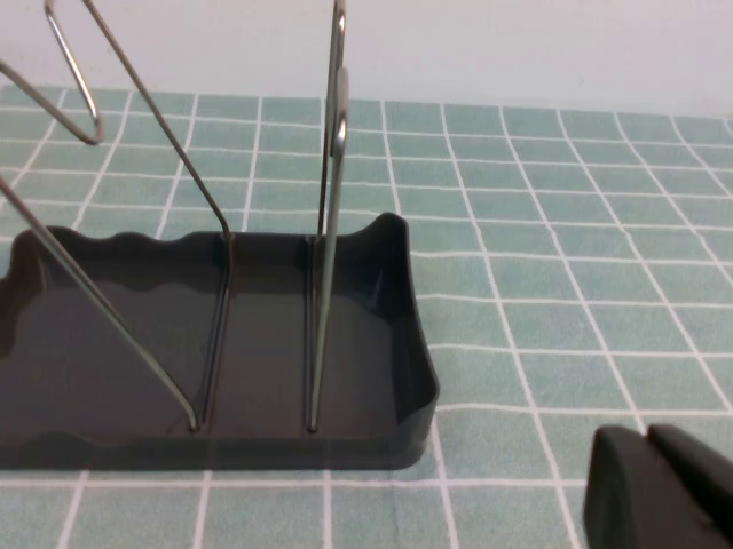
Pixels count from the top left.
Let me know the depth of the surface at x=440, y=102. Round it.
0.64 m
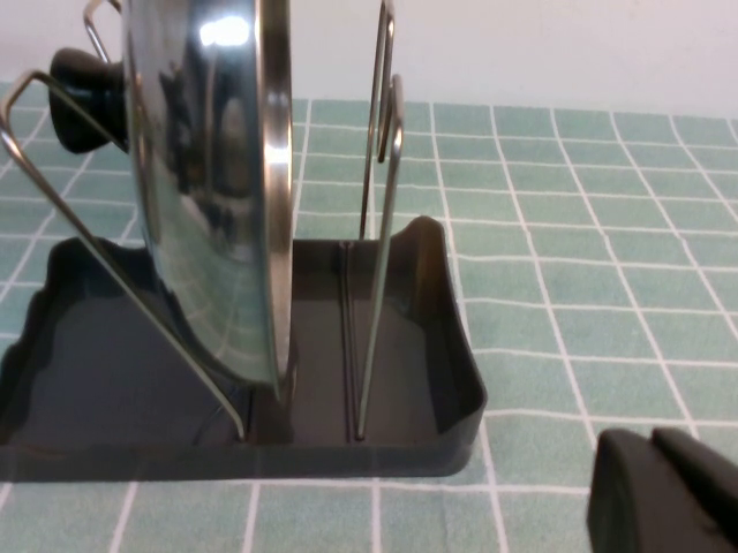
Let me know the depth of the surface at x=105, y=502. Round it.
0.29 m
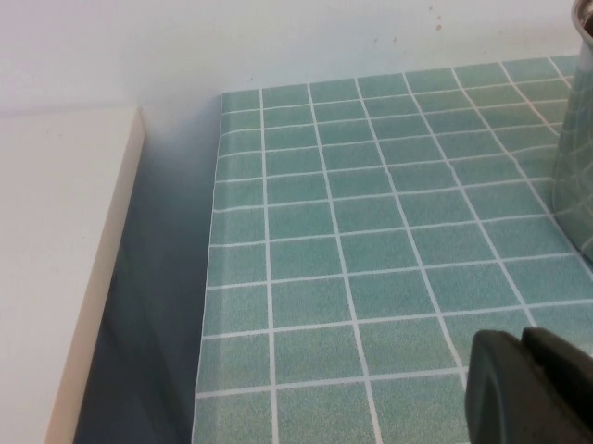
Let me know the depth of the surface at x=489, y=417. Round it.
0.10 m
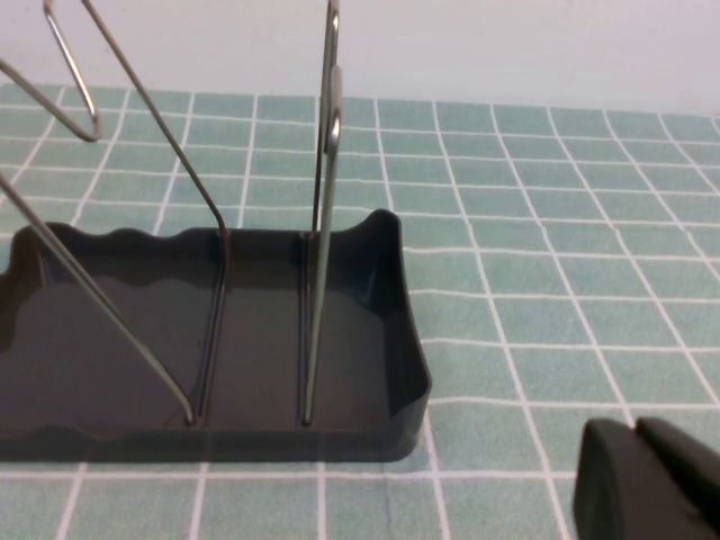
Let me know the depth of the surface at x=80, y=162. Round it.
0.49 m
